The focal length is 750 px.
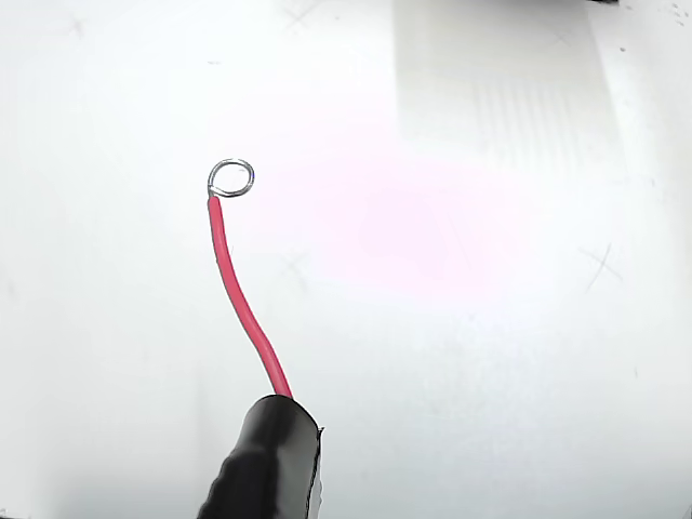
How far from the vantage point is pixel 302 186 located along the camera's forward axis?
0.271m

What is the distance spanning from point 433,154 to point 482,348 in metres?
0.078

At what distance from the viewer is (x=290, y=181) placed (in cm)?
27.2

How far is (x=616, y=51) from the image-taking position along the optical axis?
12.09 inches

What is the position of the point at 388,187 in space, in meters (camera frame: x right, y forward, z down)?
(0.008, 0.272, -0.027)

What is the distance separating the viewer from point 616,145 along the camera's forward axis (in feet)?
0.932

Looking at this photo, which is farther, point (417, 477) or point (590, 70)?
point (590, 70)

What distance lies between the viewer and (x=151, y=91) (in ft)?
0.947

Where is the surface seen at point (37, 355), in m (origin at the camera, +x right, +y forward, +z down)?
(-0.117, 0.240, 0.033)

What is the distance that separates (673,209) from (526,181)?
2.47 inches

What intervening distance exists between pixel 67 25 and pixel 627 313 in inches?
10.75

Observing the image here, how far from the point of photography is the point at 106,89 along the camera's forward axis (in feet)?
0.949

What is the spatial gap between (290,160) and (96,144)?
8.0 cm

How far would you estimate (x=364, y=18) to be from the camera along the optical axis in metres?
0.308

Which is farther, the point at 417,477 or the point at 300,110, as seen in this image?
the point at 300,110

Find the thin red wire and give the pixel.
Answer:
[244,304]

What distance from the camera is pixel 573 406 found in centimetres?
23.9
